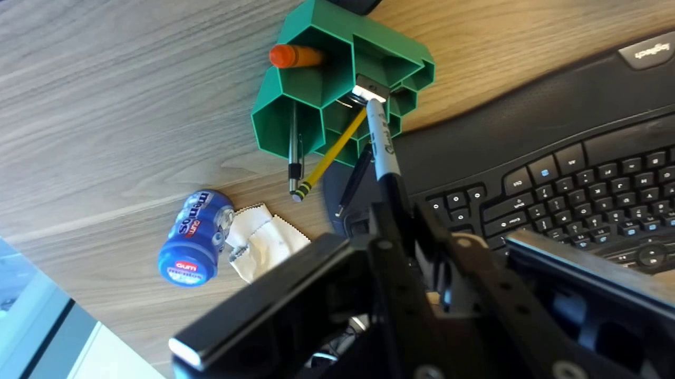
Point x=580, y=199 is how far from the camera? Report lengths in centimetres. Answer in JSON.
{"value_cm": 36.6}
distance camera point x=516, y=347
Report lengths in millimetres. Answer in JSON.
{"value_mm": 77}
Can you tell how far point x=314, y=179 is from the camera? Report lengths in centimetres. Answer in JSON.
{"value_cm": 29.3}
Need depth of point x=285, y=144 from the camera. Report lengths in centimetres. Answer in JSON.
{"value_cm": 31.0}
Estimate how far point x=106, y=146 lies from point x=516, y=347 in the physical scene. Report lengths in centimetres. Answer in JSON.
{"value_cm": 43.2}
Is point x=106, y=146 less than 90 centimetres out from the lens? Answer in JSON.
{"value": true}
